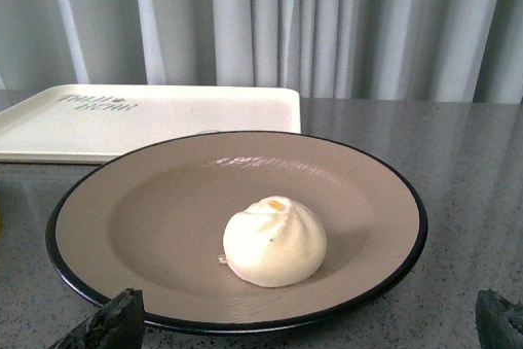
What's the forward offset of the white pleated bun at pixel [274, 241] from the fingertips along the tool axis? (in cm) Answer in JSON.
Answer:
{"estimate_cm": 10.8}
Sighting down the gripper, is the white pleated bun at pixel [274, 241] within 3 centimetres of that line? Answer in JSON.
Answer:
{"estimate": false}
